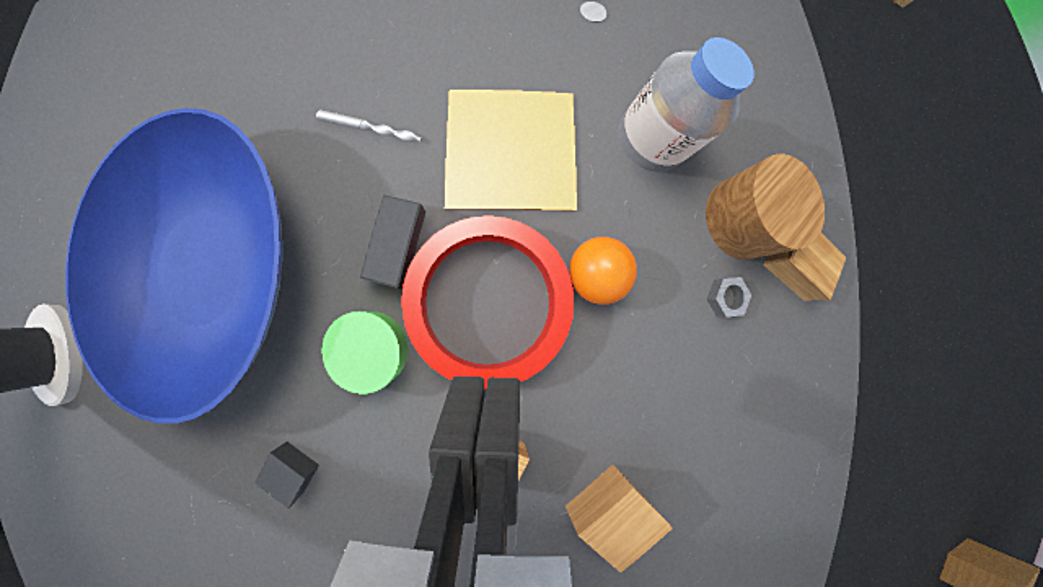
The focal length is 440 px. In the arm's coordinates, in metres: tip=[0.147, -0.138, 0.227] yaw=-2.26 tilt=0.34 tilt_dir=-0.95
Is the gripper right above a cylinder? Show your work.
Cylinder: at (364, 351)
Going straight down, the gripper lands at: (484, 359)
Offset right in the image ≈ -0.068 m
Offset up in the image ≈ 0.006 m
Image right, in the arm's axes = (cos(yaw), sin(yaw)) = (cos(-2.26), sin(-2.26)) = (-0.636, -0.772)
Image up, in the arm's axes = (-sin(yaw), cos(yaw)) = (0.772, -0.636)
Move = offset right × image right + offset up × image up = -0.068 × (-0.636, -0.772) + 0.006 × (0.772, -0.636) = (0.048, 0.049) m
Goal = tip + move = (0.147, -0.138) + (0.048, 0.049) = (0.195, -0.089) m
Length of the move = √(0.048² + 0.049²) = 0.069 m
Lined up (within 0.02 m)? 0.069 ≥ 0.02, so no
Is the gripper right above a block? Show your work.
Block: at (393, 242)
Going straight down, the gripper lands at: (484, 359)
Offset right in the image ≈ -0.054 m
Offset up in the image ≈ 0.068 m
Image right, in the arm's axes = (cos(yaw), sin(yaw)) = (cos(-2.26), sin(-2.26)) = (-0.636, -0.772)
Image up, in the arm's axes = (-sin(yaw), cos(yaw)) = (0.772, -0.636)
Move = offset right × image right + offset up × image up = -0.054 × (-0.636, -0.772) + 0.068 × (0.772, -0.636) = (0.087, -0.002) m
Goal = tip + move = (0.147, -0.138) + (0.087, -0.002) = (0.234, -0.140) m
Length of the move = √(0.087² + (-0.002)²) = 0.087 m
Lined up (within 0.02 m)? 0.087 ≥ 0.02, so no
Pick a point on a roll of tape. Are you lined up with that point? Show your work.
Roll of tape: at (486, 233)
Going straight down, the gripper lands at: (484, 359)
Offset right in the image ≈ -0.001 m
Offset up in the image ≈ 0.074 m
Image right, in the arm's axes = (cos(yaw), sin(yaw)) = (cos(-2.26), sin(-2.26)) = (-0.636, -0.772)
Image up, in the arm's axes = (-sin(yaw), cos(yaw)) = (0.772, -0.636)
Move = offset right × image right + offset up × image up = -0.001 × (-0.636, -0.772) + 0.074 × (0.772, -0.636) = (0.058, -0.046) m
Goal = tip + move = (0.147, -0.138) + (0.058, -0.046) = (0.205, -0.184) m
Length of the move = √(0.058² + (-0.046)²) = 0.074 m
Lined up (within 0.02 m)? 0.074 ≥ 0.02, so no
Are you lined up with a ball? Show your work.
Ball: at (603, 269)
Going straight down, the gripper lands at: (484, 359)
Offset right in the image ≈ 0.063 m
Offset up in the image ≈ 0.054 m
Image right, in the arm's axes = (cos(yaw), sin(yaw)) = (cos(-2.26), sin(-2.26)) = (-0.636, -0.772)
Image up, in the arm's axes = (-sin(yaw), cos(yaw)) = (0.772, -0.636)
Move = offset right × image right + offset up × image up = 0.063 × (-0.636, -0.772) + 0.054 × (0.772, -0.636) = (0.002, -0.083) m
Goal = tip + move = (0.147, -0.138) + (0.002, -0.083) = (0.149, -0.221) m
Length of the move = √(0.002² + (-0.083)²) = 0.083 m
Lined up (within 0.02 m)? 0.083 ≥ 0.02, so no
